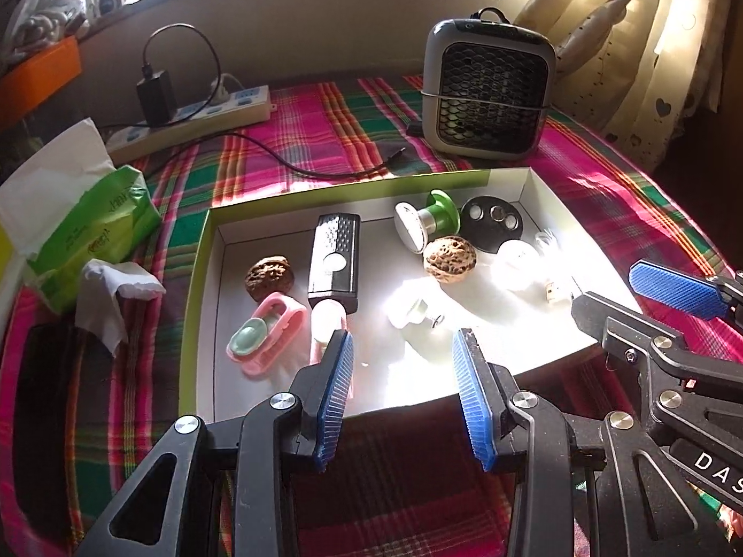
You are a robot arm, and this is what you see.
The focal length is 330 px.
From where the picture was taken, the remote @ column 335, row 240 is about 19.1 centimetres away.
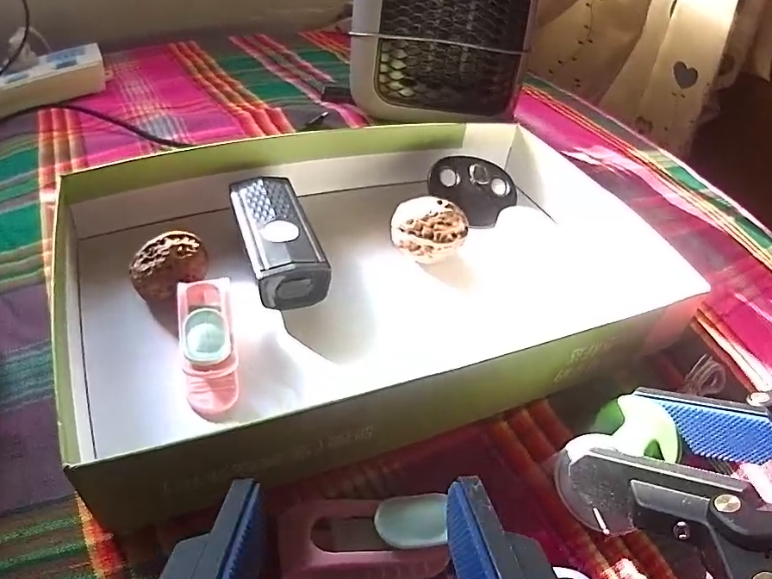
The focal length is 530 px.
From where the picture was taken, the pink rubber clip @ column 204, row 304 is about 16.9 centimetres away.
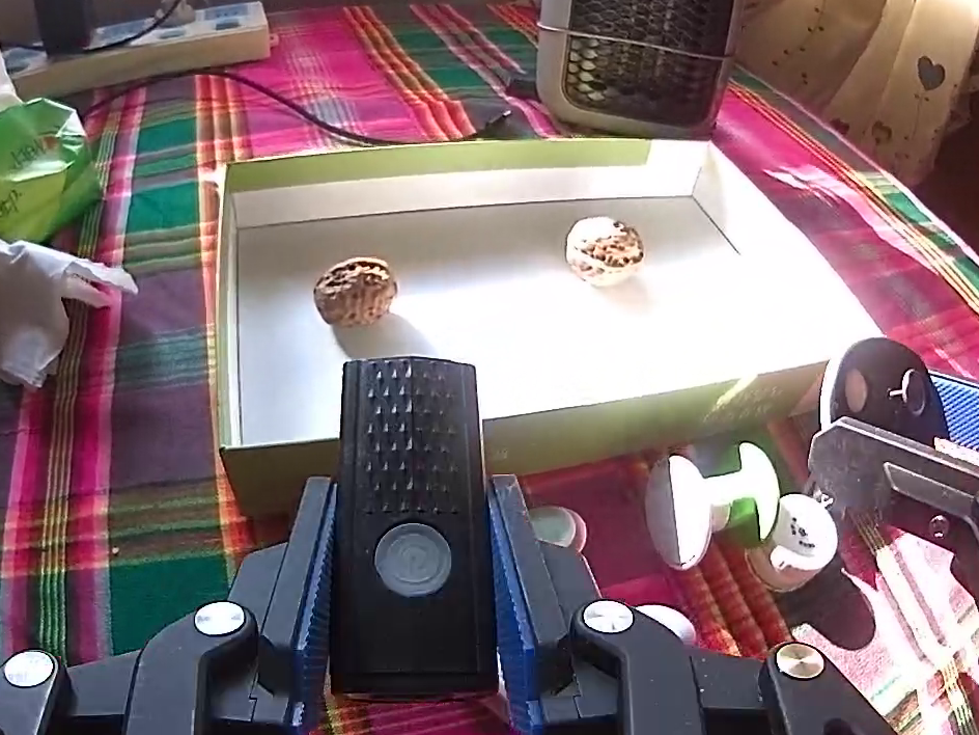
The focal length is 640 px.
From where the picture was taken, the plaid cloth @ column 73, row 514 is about 17.7 centimetres away.
